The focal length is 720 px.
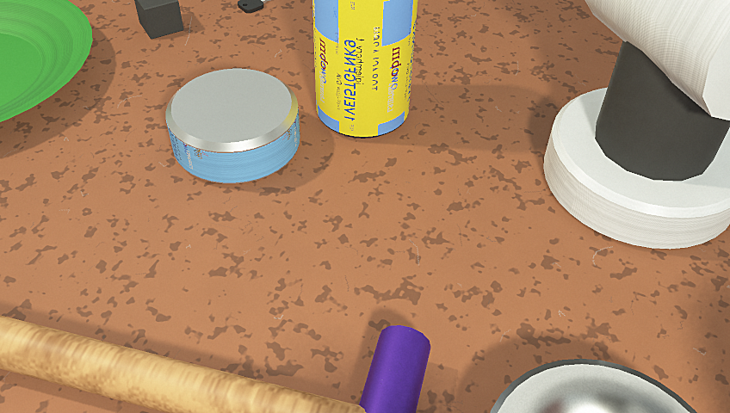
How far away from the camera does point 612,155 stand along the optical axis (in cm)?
43.3

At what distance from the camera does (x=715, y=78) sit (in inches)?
13.36

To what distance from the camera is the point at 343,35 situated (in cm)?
43.7

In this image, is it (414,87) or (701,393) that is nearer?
(701,393)

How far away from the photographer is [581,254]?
429 mm

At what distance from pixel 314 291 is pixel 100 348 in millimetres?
117

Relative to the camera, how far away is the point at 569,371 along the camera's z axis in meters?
0.341

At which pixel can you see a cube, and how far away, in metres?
(159, 16), 0.566 metres

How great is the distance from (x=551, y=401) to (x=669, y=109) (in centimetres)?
17.0

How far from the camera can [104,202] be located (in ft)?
1.476

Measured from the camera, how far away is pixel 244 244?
0.428m

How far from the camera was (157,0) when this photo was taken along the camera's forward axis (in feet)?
1.852

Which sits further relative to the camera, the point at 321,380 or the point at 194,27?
the point at 194,27

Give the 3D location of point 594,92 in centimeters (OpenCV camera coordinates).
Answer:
(15.3, -7.6, 48.2)

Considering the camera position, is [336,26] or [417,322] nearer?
[417,322]

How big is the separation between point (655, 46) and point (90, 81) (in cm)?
39.1

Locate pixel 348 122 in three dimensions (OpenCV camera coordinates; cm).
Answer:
(-1.1, -5.6, 48.4)

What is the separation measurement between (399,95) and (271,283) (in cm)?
15.6

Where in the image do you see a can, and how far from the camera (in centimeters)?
(233, 126), 45.0 centimeters
